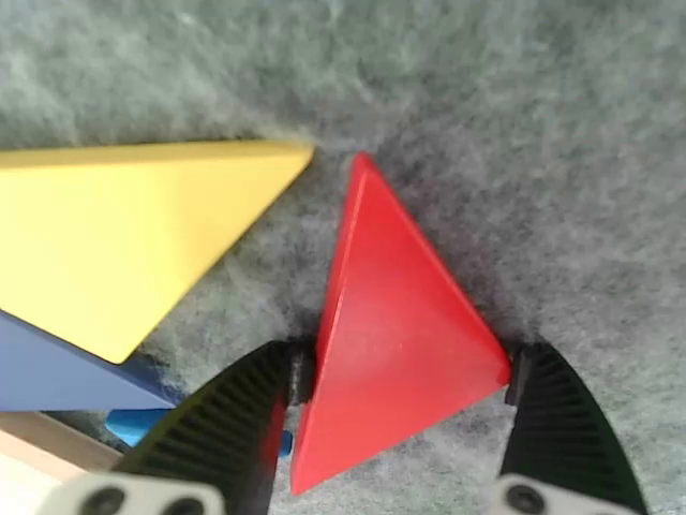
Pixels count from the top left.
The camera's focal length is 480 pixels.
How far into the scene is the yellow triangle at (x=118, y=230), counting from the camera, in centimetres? From the viewpoint of this photo, the yellow triangle at (x=118, y=230) is 10.1 cm away.
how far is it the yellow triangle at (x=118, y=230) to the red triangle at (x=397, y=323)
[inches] Measured in 3D, the distance from the yellow triangle at (x=118, y=230) to the red triangle at (x=397, y=323) is 2.5 in.
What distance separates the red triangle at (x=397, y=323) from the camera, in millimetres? The estimated depth of the red triangle at (x=397, y=323) from the camera is 112 mm.
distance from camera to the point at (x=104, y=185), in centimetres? The range from the camera to the point at (x=104, y=185) is 9.5 cm.
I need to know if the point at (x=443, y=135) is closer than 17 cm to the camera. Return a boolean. true
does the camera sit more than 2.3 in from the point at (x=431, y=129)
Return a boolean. true
